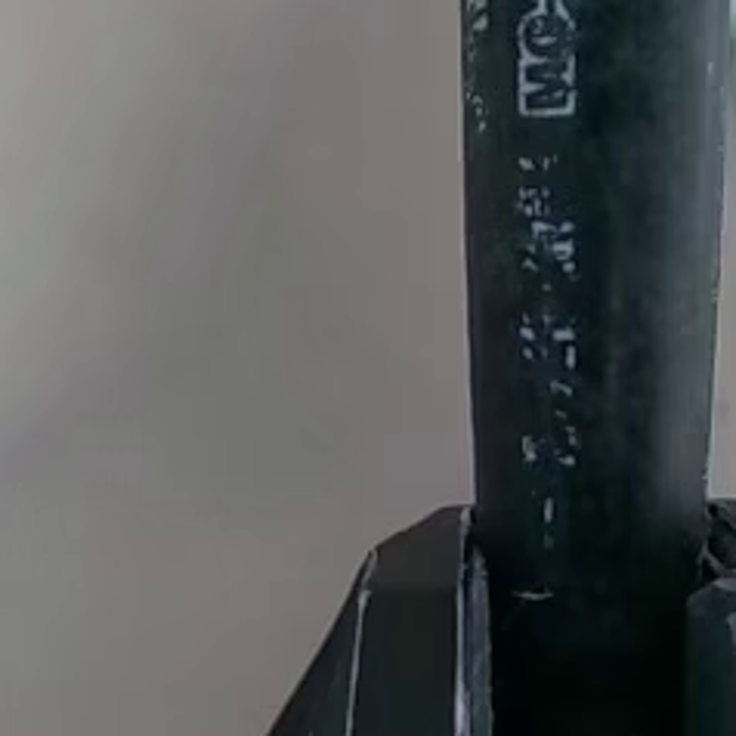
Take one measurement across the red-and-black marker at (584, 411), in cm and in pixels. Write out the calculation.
Physical size ≈ 1.5 cm
Endpoints: (474, 411), (709, 411)
Size in the image = 709 - 474 = 235 px
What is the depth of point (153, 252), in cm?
10.4
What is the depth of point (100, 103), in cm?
10.4
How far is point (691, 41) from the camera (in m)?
0.073
